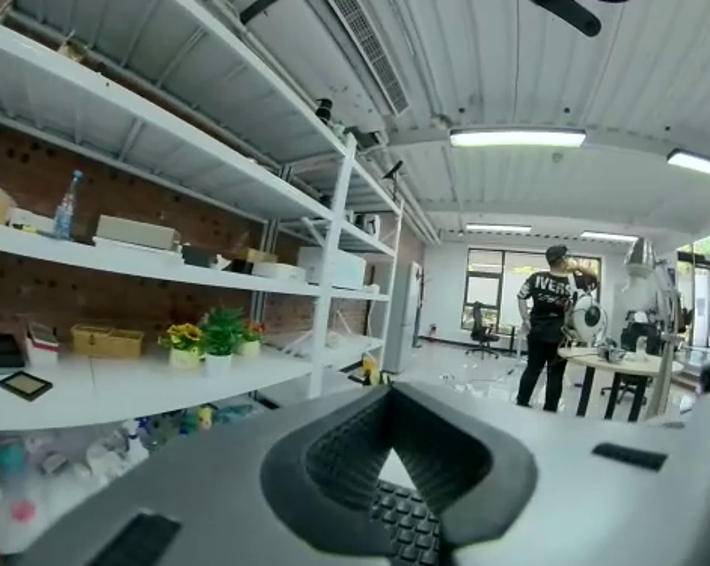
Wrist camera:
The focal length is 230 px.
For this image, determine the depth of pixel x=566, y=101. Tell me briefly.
Relative to the camera, pixel x=566, y=101 sits at a depth of 114 cm.
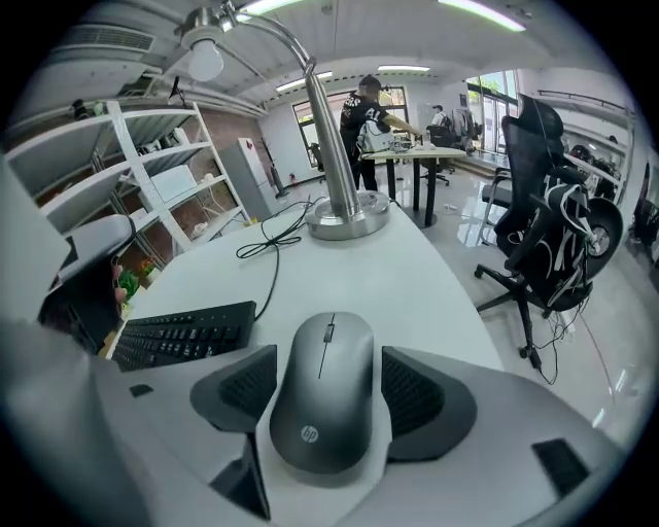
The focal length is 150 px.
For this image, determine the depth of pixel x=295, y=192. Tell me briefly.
Relative to the camera, pixel x=295, y=192 sits at a depth of 414 cm.
